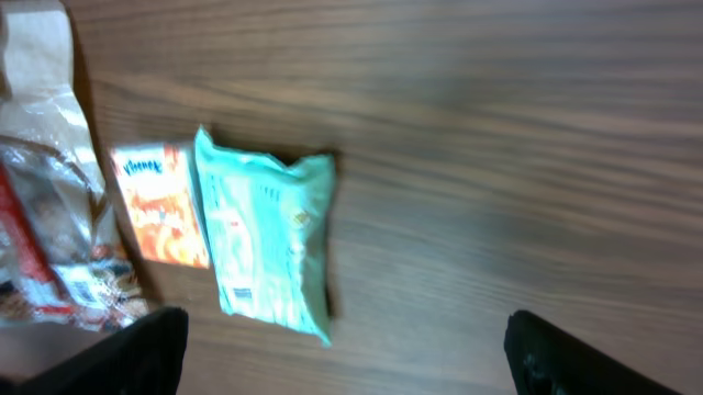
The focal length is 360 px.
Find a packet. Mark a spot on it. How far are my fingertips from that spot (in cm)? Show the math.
Where the fingertips would meet: pixel (347, 326), depth ≈ 9.5 cm
Packet: pixel (267, 196), depth ≈ 18.0 cm
Ahead = object depth - fingertip depth = 18.0 - 9.5 = 8.5 cm
Right of the fingertips ≈ -4.1 cm
Down from the fingertips ≈ -3.4 cm
Distance = √(ahead² + right² + down²) = √(8.5² + (-4.1)² + (-3.4)²) = 10.0 cm
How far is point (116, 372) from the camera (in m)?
0.07
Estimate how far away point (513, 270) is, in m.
0.18
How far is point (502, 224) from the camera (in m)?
0.18
